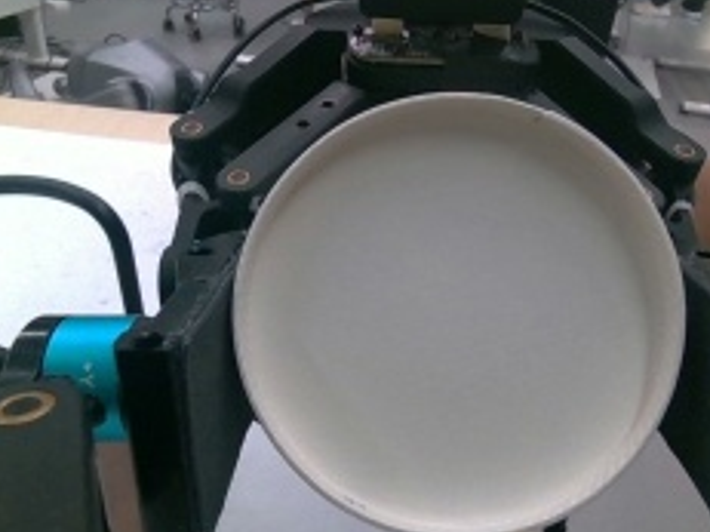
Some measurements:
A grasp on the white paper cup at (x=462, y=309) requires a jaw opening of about five centimetres.
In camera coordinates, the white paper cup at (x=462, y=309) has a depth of eight centimetres.
